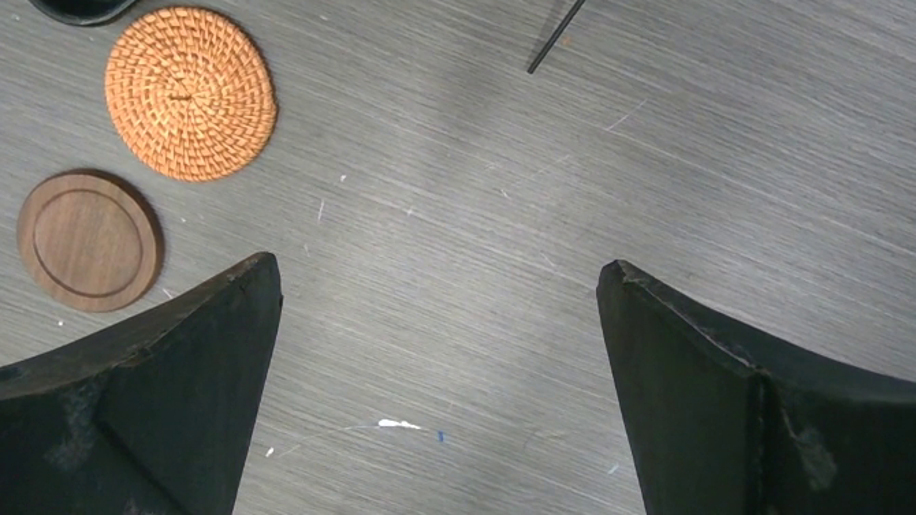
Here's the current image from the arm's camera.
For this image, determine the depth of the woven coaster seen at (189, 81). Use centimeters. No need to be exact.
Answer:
Close to 34cm.
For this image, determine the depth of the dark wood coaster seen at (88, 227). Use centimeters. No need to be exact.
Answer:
Close to 36cm.
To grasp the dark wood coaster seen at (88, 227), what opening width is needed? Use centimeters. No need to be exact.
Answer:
Around 9cm, I'd say.
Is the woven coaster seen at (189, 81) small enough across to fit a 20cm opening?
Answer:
yes
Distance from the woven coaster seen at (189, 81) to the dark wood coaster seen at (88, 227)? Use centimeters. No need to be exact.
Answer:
approx 11cm
